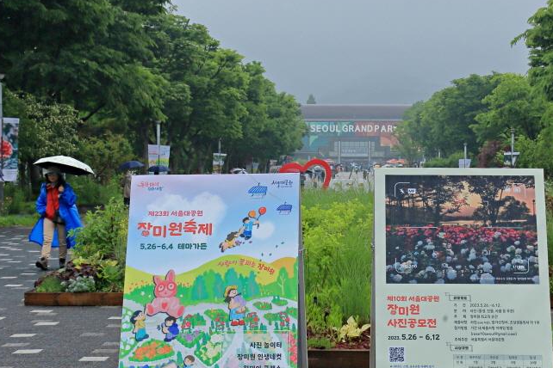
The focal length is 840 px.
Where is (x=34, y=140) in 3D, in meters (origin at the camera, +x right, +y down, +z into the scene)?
(-8.82, -1.58, 31.57)

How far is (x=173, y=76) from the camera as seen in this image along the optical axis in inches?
1999

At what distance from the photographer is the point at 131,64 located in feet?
110

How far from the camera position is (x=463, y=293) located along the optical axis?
467cm

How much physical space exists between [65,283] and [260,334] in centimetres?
626

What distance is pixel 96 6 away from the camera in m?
29.7

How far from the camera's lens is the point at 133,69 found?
33.4 meters

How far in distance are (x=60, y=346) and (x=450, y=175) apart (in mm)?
4419

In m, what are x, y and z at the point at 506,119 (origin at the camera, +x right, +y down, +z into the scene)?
(15.46, -4.38, 56.13)

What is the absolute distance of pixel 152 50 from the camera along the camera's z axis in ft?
156

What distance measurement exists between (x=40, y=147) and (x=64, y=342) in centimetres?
2534

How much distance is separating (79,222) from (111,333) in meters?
5.06

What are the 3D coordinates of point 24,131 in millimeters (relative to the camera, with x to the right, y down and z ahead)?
(-9020, -1888, 30983)

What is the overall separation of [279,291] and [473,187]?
124 centimetres

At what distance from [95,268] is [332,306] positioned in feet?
13.8

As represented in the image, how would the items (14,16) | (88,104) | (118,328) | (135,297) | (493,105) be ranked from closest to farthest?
(135,297)
(118,328)
(14,16)
(88,104)
(493,105)

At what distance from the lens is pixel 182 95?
47331 mm

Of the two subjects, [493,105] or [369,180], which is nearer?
[369,180]

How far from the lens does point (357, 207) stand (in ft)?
34.6

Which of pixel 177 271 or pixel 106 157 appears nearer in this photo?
pixel 177 271

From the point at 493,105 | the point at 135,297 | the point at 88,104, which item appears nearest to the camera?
the point at 135,297

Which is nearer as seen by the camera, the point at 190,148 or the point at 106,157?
the point at 106,157

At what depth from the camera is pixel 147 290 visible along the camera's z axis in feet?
15.5
